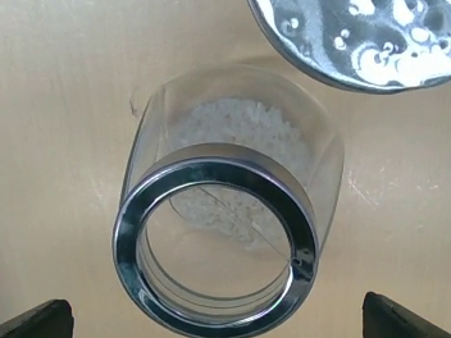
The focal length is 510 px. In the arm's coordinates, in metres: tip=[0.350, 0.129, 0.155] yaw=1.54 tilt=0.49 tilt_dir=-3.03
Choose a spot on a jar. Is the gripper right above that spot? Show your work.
Jar: at (219, 236)
Going straight down, the gripper lands at: (241, 189)
Error right in the picture ≈ -0.011 m
Error up in the picture ≈ -0.026 m
Picture right, in the arm's axes = (cos(yaw), sin(yaw)) = (cos(1.54), sin(1.54)) = (0.031, 1.000)
Picture up, in the arm's axes = (-sin(yaw), cos(yaw)) = (-1.000, 0.031)
Move = error right × picture right + error up × picture up = -0.011 × (0.031, 1.000) + (-0.026) × (-1.000, 0.031) = (0.026, -0.012) m
New position = tip + move = (0.350, 0.129) + (0.026, -0.012) = (0.376, 0.117) m
Length of the move = √(0.026² + (-0.012)²) = 0.029 m
Lined up (within 0.02 m)? 0.029 ≥ 0.02, so no
